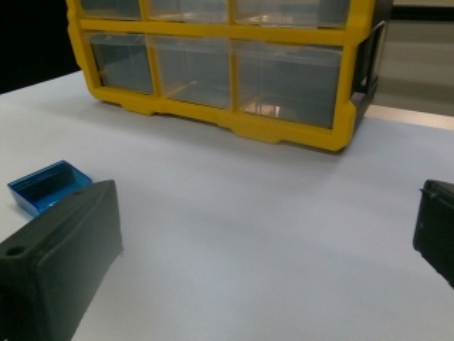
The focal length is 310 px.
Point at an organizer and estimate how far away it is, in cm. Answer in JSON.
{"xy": [258, 67], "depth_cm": 32.8}
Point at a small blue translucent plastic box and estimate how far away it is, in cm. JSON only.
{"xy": [37, 189], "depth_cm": 26.7}
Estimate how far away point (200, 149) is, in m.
0.342
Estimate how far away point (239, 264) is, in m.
0.207
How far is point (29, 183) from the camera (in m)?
0.265
